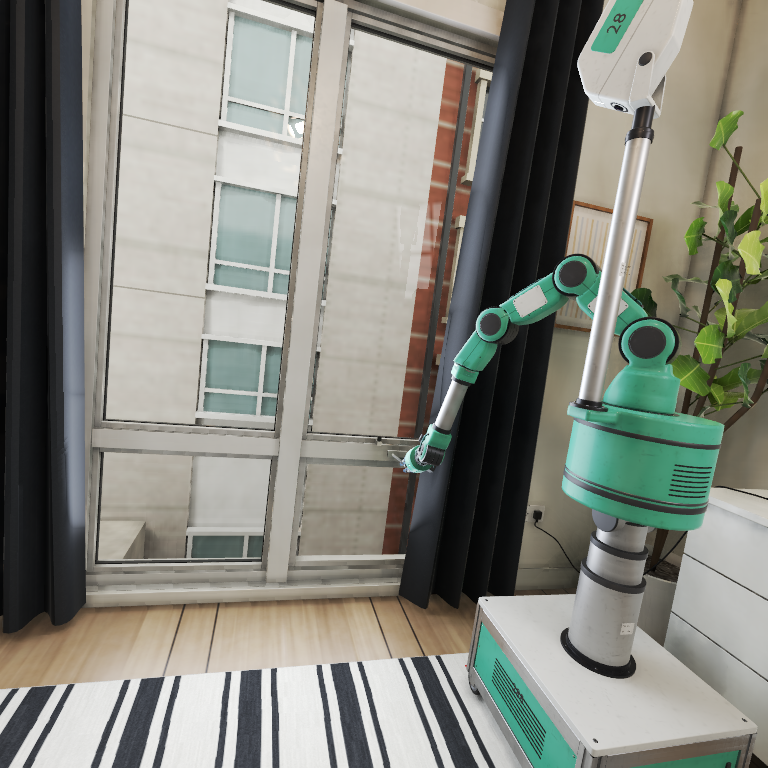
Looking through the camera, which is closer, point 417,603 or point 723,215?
point 723,215

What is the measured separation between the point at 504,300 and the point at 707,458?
888 millimetres

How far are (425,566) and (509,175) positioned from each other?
161.7cm

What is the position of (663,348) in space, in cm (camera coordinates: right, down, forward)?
(70.9, -9.0, 110.7)

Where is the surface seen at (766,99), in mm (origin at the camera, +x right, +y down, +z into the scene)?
(1618, -1203, 1847)

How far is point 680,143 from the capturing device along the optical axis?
2.012 metres

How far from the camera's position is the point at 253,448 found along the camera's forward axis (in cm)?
175.2

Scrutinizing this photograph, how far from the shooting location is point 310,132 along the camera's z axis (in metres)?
1.661

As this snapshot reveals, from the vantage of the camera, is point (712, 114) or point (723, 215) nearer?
point (723, 215)

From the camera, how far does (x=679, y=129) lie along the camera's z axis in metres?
2.001

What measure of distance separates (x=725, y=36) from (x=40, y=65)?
2.746 meters

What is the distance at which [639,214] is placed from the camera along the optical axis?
6.595 feet

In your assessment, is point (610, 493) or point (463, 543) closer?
point (610, 493)

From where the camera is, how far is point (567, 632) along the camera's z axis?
4.223 feet

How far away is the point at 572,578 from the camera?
2.191m

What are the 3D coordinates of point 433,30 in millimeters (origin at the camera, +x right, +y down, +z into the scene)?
(193, -1379, 1703)

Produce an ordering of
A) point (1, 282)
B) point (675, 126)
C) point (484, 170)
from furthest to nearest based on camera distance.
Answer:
point (675, 126) > point (484, 170) > point (1, 282)

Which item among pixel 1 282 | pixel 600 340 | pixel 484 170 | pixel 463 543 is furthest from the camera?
pixel 463 543

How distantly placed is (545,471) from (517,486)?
0.256 m

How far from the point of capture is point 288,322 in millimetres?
1735

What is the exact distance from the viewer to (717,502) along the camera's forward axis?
1381 mm

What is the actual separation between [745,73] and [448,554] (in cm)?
250.8

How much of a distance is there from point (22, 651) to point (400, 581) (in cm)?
135.6
